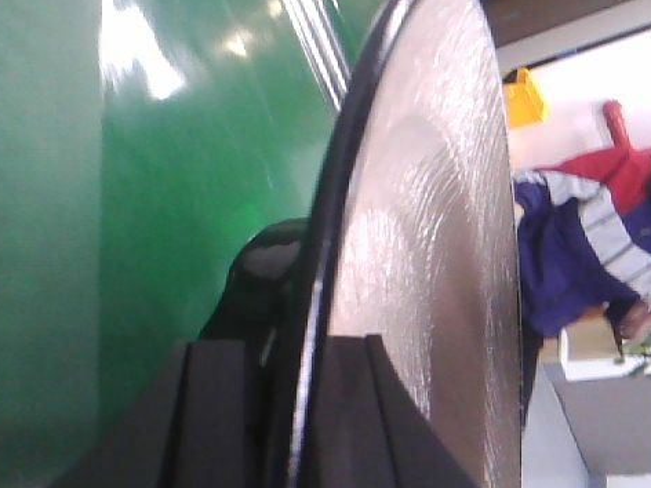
camera proximity the surface at (259,259) vs the person at (621,250)	the surface at (259,259)
the surface at (286,43) vs the surface at (186,83) closest	the surface at (186,83)
farther of the surface at (72,112) and the surface at (44,370)	the surface at (72,112)
depth reading for the surface at (57,237)	34.2cm
the surface at (363,382) observed depth	9.9cm
straight-line distance the surface at (259,259) to the surface at (44,370)	11.8cm
